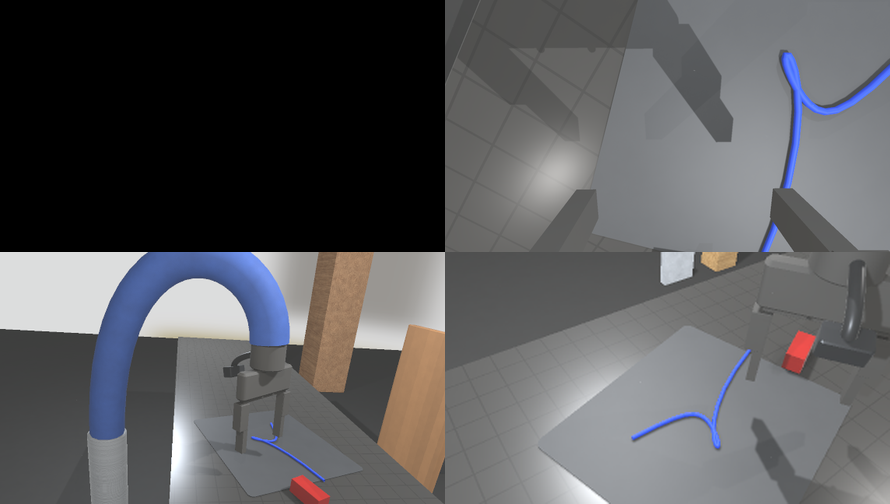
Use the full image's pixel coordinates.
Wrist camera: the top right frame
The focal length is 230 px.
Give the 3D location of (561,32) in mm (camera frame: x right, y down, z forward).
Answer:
(-79, -69, 173)

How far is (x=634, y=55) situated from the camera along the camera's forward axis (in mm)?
176

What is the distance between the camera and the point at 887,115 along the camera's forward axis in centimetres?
18.8

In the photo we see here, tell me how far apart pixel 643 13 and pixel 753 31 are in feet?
0.27

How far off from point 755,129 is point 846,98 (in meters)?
0.07

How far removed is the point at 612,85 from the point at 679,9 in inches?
2.96

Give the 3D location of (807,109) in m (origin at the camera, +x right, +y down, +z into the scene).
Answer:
(0.112, -0.014, 0.187)

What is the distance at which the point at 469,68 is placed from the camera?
0.18 meters

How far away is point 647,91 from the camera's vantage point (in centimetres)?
18.3

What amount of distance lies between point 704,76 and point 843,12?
0.354 feet

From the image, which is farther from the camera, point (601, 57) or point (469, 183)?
point (469, 183)

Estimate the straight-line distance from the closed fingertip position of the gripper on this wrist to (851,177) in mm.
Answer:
160

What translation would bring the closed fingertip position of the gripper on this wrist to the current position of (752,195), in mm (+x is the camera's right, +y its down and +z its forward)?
(65, 14, 62)

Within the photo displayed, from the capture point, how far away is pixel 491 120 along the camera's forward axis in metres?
0.19

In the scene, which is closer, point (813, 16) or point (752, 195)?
point (813, 16)

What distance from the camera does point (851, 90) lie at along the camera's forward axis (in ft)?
0.60

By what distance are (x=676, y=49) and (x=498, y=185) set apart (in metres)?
0.20

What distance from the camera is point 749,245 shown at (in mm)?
224

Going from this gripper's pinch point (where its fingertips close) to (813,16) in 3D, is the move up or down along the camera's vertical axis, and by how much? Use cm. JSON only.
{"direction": "up", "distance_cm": 12.8}

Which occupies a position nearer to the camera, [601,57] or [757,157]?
[601,57]

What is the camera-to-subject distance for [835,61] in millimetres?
177

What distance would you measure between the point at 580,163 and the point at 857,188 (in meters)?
0.24

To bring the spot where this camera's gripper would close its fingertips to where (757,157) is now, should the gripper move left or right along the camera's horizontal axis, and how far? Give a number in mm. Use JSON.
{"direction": "right", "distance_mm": 66}

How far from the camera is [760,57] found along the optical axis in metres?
0.18

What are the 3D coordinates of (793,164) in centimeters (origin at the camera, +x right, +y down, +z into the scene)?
(10.5, 3.3, 19.5)
